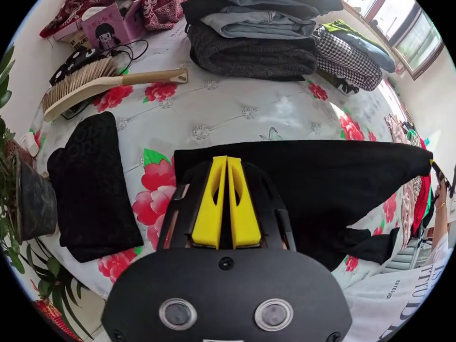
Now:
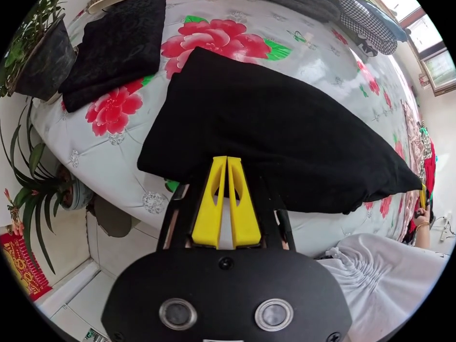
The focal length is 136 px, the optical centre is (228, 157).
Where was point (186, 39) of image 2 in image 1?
[154, 198]
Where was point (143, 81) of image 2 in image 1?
[135, 249]
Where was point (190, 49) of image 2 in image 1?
[162, 213]
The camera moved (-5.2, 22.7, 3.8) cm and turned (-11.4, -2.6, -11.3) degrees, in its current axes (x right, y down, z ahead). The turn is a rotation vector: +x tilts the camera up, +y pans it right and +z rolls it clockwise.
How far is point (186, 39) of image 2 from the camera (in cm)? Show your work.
Match in image 1: (154, 198)
Lens distortion: too large to triangulate
Estimated depth ≈ 19.5 cm
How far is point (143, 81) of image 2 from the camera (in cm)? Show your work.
Match in image 1: (135, 249)
Lens distortion: too large to triangulate
Estimated depth ≈ 18.2 cm
